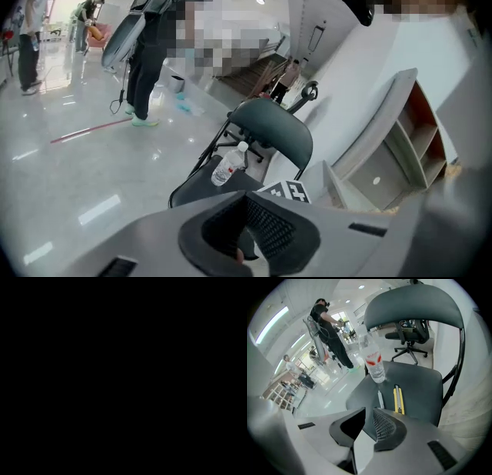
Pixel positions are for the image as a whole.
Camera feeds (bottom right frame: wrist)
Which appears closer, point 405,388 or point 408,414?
point 408,414

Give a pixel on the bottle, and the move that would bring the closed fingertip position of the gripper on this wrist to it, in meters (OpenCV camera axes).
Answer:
(374, 365), offset (0.023, -0.095, 0.085)

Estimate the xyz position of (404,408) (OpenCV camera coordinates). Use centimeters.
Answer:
(11.7, 10.3, 16.5)

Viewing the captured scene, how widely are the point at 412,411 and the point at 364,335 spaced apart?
27.3 centimetres

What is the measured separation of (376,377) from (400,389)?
11.2 centimetres

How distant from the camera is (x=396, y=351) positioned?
3.733 ft

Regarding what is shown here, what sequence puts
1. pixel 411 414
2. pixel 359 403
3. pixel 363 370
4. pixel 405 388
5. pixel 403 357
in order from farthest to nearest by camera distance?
pixel 363 370
pixel 403 357
pixel 359 403
pixel 405 388
pixel 411 414

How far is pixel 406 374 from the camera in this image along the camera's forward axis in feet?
0.800

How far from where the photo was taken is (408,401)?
0.173 metres

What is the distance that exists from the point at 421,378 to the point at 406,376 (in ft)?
0.225

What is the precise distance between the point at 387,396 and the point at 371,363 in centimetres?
13.9

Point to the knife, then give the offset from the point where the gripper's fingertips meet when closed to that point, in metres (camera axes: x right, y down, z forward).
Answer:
[398,399], offset (0.107, 0.023, 0.078)

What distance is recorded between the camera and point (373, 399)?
0.754ft

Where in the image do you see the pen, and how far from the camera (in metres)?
[380, 399], 0.209 metres

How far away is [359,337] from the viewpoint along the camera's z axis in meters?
0.140

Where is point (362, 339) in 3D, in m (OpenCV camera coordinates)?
(-0.022, -0.108, 0.142)

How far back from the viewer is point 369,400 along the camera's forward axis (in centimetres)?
23.1

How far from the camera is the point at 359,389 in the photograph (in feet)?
0.956

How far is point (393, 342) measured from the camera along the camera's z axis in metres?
1.408

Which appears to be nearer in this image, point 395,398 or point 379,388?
point 395,398
